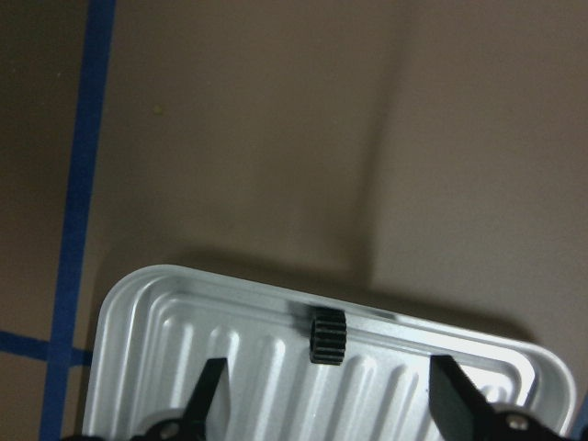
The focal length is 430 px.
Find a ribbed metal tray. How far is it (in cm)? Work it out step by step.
Location: (170, 317)
Opposite edges: (93, 352), (554, 355)
Apparent span = √((554 - 93)² + (355 - 352)²) = 461 px
True span ≈ 18.7 cm
Distance from the camera = focal length × true span / apparent span = 430 × 18.7 / 461 = 17.4 cm
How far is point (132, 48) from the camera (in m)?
0.162
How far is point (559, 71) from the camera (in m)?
0.163
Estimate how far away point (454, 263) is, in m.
0.179
